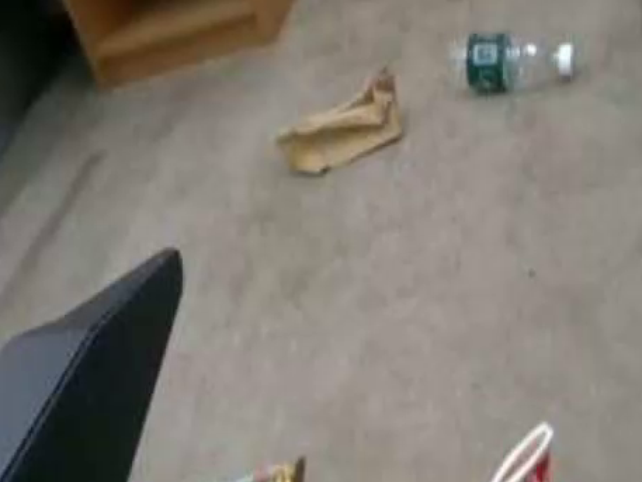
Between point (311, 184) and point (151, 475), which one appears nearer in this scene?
point (151, 475)

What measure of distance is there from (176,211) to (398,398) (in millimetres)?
504

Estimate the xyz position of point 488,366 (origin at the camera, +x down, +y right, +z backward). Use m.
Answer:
(0.091, 0.165, -0.672)

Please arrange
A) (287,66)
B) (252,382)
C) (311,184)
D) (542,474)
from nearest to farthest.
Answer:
(542,474) < (252,382) < (311,184) < (287,66)

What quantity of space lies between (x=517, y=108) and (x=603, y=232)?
0.240m

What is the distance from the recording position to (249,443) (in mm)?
732

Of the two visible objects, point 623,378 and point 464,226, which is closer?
point 623,378

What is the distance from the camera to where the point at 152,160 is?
47.55 inches

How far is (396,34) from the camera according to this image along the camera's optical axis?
3.881ft

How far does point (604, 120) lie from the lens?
32.81 inches

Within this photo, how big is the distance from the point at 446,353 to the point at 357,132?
0.352 m

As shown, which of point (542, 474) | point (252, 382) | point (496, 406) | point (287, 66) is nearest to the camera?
point (542, 474)

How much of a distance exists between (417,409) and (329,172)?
14.89 inches

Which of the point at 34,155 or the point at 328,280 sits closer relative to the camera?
the point at 328,280

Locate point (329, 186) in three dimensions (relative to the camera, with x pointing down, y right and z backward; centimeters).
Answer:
(-5.9, 1.4, -97.0)

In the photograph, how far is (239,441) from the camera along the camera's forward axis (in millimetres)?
740

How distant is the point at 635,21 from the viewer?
94.4 cm

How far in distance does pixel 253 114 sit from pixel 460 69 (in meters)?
0.359

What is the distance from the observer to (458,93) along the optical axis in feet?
3.273

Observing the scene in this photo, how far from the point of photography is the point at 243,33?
135.7cm

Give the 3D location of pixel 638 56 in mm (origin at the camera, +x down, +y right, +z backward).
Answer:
(-188, 433, -890)

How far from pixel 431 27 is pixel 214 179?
0.408 m

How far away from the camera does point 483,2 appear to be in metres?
1.144
